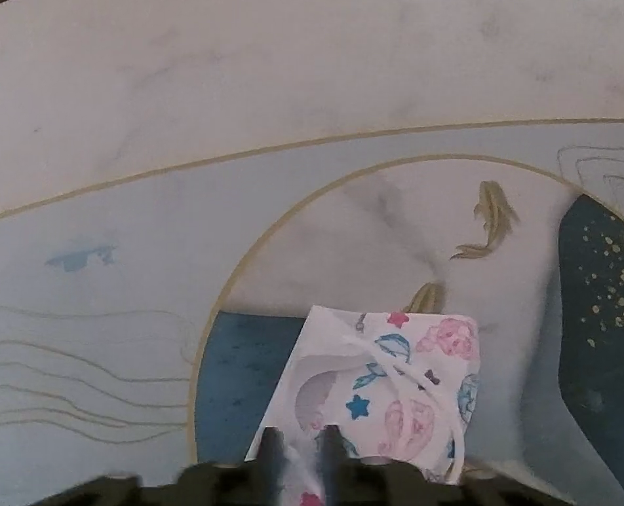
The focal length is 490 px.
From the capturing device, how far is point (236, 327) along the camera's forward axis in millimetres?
188

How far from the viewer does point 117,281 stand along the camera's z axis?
201 millimetres

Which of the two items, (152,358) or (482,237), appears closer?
(152,358)

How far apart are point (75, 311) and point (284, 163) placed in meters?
0.119

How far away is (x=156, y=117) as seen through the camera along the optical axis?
25.7 centimetres

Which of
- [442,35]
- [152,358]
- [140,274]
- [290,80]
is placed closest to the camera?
[152,358]

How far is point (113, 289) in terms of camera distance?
0.652ft

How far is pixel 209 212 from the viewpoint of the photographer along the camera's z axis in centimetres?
21.9

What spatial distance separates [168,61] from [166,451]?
9.15 inches

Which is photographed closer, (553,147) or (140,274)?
(140,274)

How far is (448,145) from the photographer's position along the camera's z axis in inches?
9.49

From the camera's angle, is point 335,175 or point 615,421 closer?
point 615,421

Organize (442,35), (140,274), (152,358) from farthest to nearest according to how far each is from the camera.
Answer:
(442,35)
(140,274)
(152,358)

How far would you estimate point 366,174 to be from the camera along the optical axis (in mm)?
230

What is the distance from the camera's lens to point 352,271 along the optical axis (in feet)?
0.657

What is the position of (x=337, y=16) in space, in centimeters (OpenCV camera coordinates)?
(1.8, -16.3, 30.9)

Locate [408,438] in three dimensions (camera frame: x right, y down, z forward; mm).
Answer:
(34, 63, 158)

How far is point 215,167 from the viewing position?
23.4 centimetres

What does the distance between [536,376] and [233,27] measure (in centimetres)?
27.6

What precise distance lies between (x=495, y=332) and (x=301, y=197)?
10.3cm

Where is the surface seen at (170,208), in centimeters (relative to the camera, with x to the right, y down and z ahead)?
(-6.5, -2.2, 22.1)

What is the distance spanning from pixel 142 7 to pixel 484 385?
0.346m

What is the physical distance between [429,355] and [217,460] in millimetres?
86
